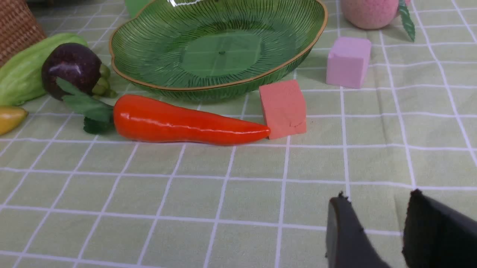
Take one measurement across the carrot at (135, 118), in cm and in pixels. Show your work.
Physical size ≈ 17.4 cm
Endpoints: (65, 103), (247, 142)
Apparent size = √((247 - 65)² + (142 - 103)²) = 186 px
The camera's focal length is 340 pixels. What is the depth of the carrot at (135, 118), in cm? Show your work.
Distance = focal length × physical size / apparent size = 340 × 17.4 / 186 = 31.8 cm
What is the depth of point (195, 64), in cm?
41.4
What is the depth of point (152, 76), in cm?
39.7
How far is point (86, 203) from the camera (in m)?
0.286
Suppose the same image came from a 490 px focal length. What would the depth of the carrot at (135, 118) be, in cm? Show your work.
Distance = focal length × physical size / apparent size = 490 × 17.4 / 186 = 45.8 cm
